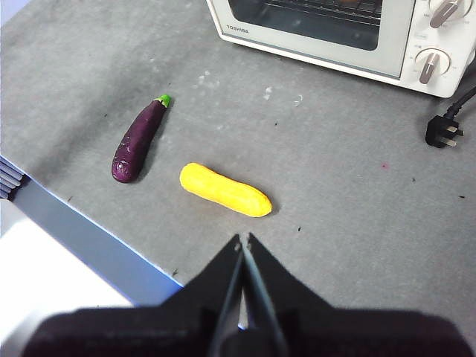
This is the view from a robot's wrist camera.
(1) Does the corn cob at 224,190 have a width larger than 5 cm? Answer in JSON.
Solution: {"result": false}
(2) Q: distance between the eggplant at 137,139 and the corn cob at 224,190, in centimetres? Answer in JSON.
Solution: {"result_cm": 16.6}
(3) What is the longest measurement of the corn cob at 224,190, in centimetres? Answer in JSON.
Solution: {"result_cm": 12.9}
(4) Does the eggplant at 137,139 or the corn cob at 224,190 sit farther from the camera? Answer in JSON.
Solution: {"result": "eggplant"}
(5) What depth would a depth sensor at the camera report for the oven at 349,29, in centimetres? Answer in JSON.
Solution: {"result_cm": 41.2}
